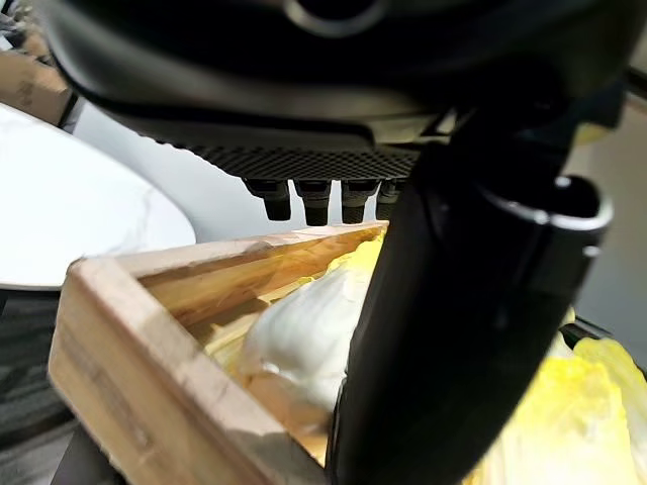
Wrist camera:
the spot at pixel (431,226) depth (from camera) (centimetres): 4.7
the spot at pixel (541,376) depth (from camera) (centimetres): 18.3
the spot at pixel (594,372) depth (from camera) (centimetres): 18.6
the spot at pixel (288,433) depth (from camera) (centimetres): 9.3
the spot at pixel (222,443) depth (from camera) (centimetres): 8.5
